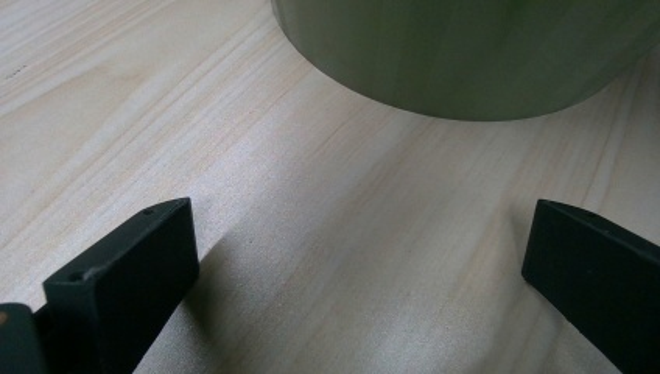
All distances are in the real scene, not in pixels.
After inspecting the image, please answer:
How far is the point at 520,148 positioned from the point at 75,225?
0.15 metres

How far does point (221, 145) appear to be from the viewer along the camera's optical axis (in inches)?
4.58

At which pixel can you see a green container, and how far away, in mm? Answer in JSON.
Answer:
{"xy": [467, 53], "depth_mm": 93}

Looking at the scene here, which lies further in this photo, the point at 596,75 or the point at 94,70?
the point at 94,70

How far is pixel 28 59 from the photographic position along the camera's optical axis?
5.29 inches

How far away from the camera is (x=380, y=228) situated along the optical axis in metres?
0.10

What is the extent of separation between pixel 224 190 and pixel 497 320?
0.09m

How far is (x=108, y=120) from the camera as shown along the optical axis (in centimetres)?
12.1

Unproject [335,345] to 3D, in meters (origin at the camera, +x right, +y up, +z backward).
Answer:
(0.001, -0.041, -0.089)

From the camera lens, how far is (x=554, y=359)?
8.7 cm

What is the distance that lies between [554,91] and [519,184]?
32 millimetres

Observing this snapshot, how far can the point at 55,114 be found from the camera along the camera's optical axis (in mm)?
122

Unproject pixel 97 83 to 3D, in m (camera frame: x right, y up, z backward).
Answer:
(-0.090, 0.040, -0.129)

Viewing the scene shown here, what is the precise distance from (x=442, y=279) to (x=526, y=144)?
0.194ft

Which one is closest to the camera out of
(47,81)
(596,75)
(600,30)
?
(600,30)

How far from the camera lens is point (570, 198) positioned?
10.8 centimetres

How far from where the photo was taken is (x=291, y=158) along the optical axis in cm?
11.4

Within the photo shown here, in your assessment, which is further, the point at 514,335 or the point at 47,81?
the point at 47,81
